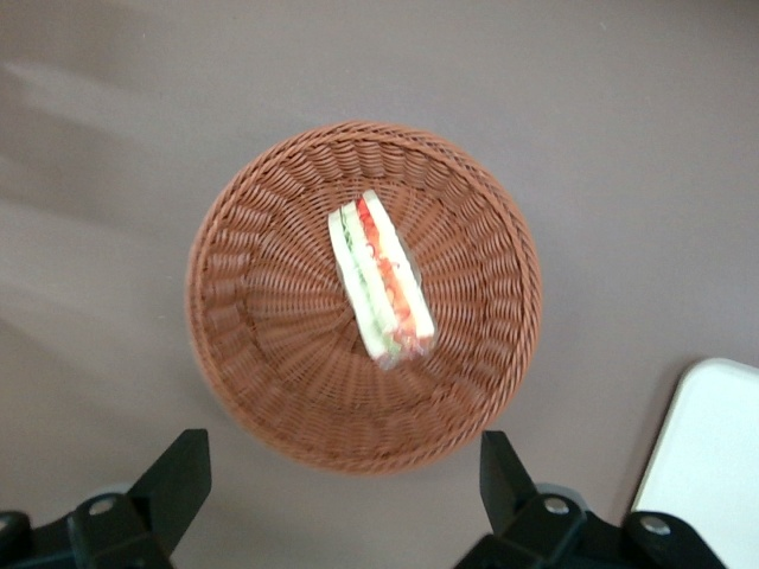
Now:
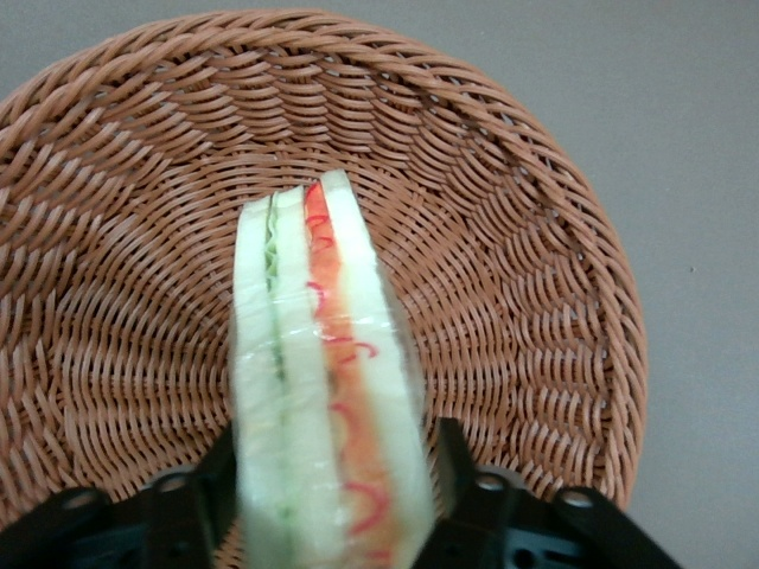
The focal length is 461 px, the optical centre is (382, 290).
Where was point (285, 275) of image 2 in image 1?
[355, 242]
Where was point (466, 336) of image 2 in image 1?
[450, 261]
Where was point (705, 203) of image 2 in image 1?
[579, 163]
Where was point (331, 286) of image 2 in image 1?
[377, 243]
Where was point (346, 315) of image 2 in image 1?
[385, 254]
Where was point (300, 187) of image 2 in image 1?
[353, 201]
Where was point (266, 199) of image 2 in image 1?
[338, 211]
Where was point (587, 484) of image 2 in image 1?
[520, 322]
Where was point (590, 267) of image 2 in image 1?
[498, 214]
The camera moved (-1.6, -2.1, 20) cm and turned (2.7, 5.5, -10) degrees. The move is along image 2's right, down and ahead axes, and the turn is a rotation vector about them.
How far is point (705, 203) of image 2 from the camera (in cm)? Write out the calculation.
Same point in image 1: (579, 163)
Lens distortion: small
With the camera's turn undone = (579, 163) rotated by (-2.7, -5.5, 10) degrees = (543, 221)
Shift in x = 543 - 705 = -162 px
Pixels from centre = 543 - 382 = 161 px
Depth = (focal length × move right - pixels from centre × move ahead) / shift = (461 × (-1.6) - 161 × 20) / (-162) = (-737.6 - 3220) / (-162) = -3957.6 / (-162) = 24.4 cm
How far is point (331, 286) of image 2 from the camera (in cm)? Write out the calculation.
Same point in image 1: (377, 243)
Lens distortion: small
With the camera's turn undone = (377, 243) rotated by (-2.7, -5.5, 10) degrees = (339, 261)
Shift in y = 261 - 286 = -25 px
Pixels from centre = 261 - 290 = -29 px
Depth = (focal length × move down - pixels from centre × move ahead) / shift = (461 × (-2.1) - (-29) × 20) / (-25) = (-968.1 - (-580)) / (-25) = -388.1 / (-25) = 15.5 cm
